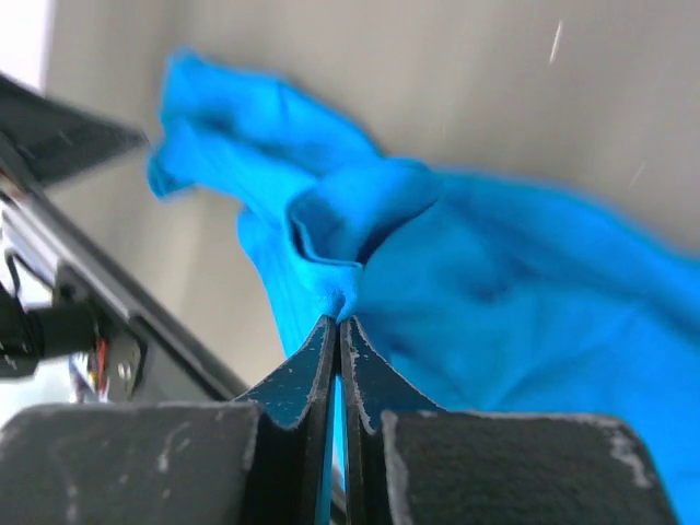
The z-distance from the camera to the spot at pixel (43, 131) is 10.4 in.
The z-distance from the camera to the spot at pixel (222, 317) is 14.6 in.
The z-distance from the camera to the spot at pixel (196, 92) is 12.7 in.
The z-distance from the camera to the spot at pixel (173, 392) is 16.5 in.
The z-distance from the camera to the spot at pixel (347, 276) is 5.7 in.
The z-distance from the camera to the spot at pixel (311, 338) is 4.6 in.
